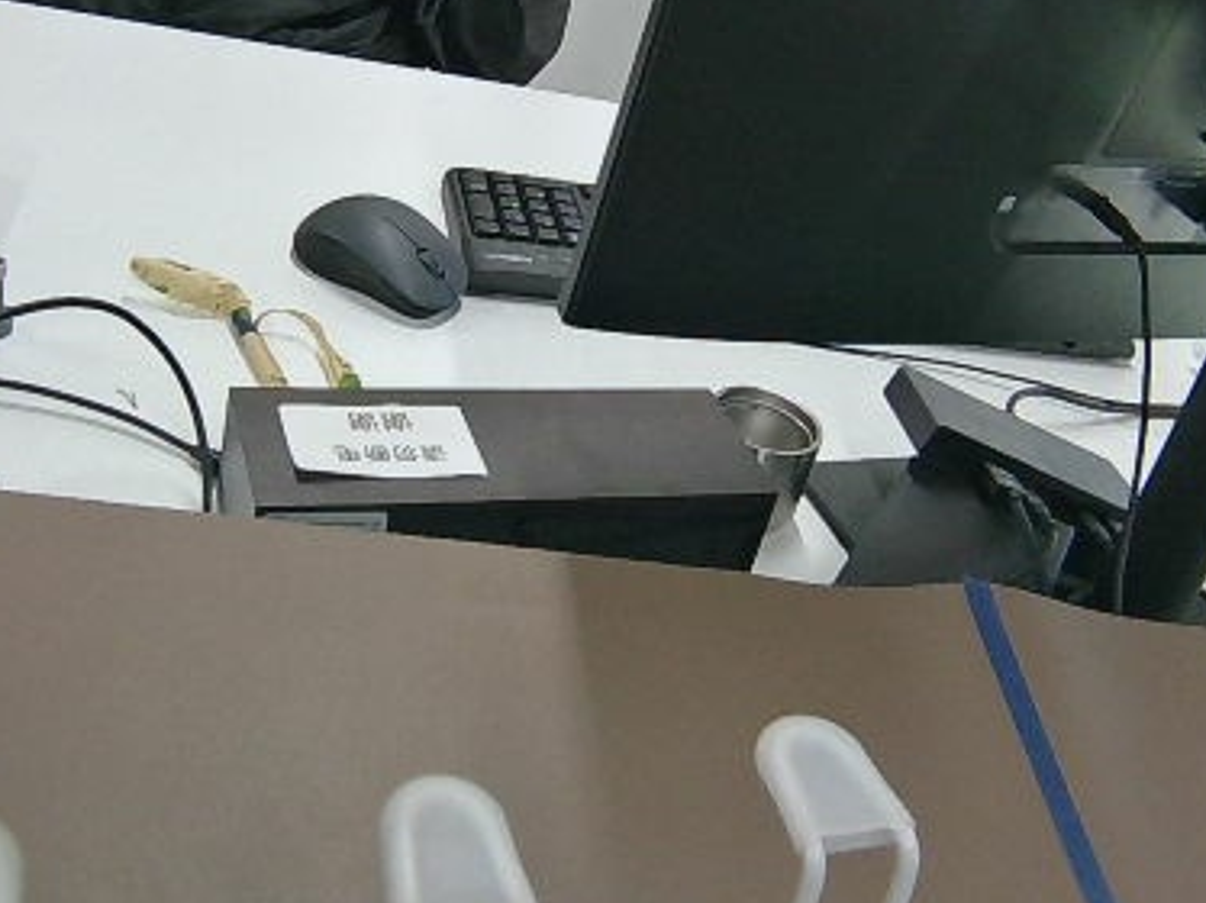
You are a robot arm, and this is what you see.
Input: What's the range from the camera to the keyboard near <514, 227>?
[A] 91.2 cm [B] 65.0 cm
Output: [A]
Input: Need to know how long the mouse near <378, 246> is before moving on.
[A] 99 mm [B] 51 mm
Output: [A]
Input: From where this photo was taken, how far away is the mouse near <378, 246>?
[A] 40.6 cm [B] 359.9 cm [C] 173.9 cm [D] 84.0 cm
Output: [D]
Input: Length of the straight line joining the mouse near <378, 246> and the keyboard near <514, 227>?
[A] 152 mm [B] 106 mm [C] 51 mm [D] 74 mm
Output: [B]
